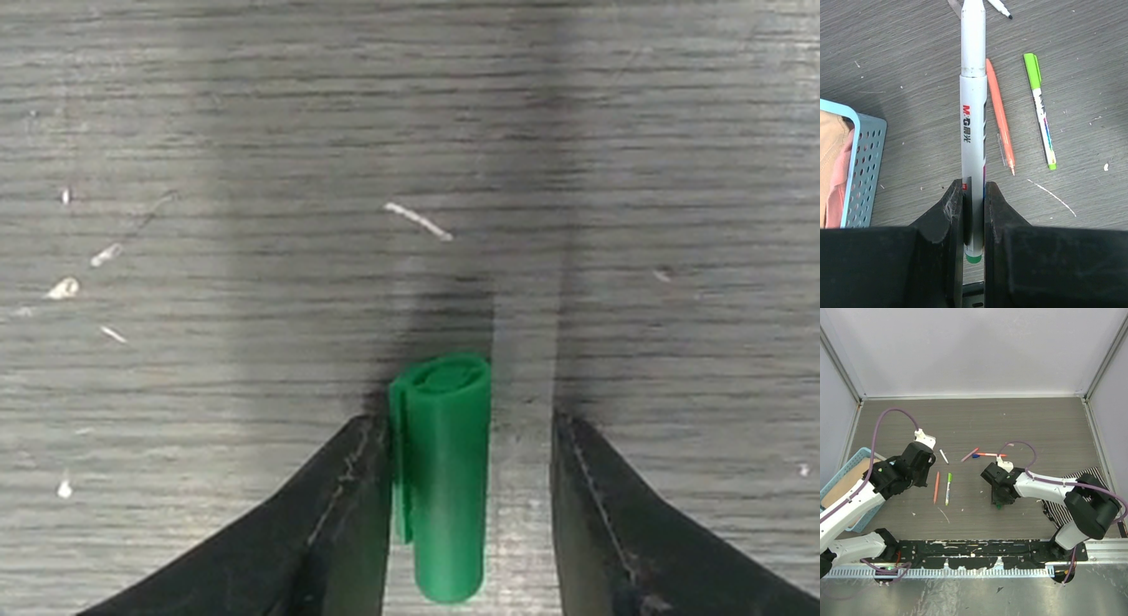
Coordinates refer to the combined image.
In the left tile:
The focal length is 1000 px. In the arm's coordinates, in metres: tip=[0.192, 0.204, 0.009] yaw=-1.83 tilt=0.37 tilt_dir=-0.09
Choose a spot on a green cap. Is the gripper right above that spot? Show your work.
Green cap: pixel (444, 511)
Going straight down, the gripper lands at: (462, 432)
Gap right in the image ≈ -0.002 m
Gap up in the image ≈ -0.008 m
Image right, in the arm's axes = (cos(yaw), sin(yaw)) = (cos(-1.83), sin(-1.83)) = (-0.256, -0.967)
Image up, in the arm's axes = (-sin(yaw), cos(yaw)) = (0.967, -0.256)
Move = gap right × image right + gap up × image up = -0.002 × (-0.256, -0.967) + (-0.008) × (0.967, -0.256) = (-0.007, 0.004) m
New position = tip + move = (0.192, 0.204) + (-0.007, 0.004) = (0.185, 0.208) m
Distance to move = √((-0.007)² + 0.004²) = 0.008 m
Lined up (within 0.02 m)? 0.008 < 0.02, so yes
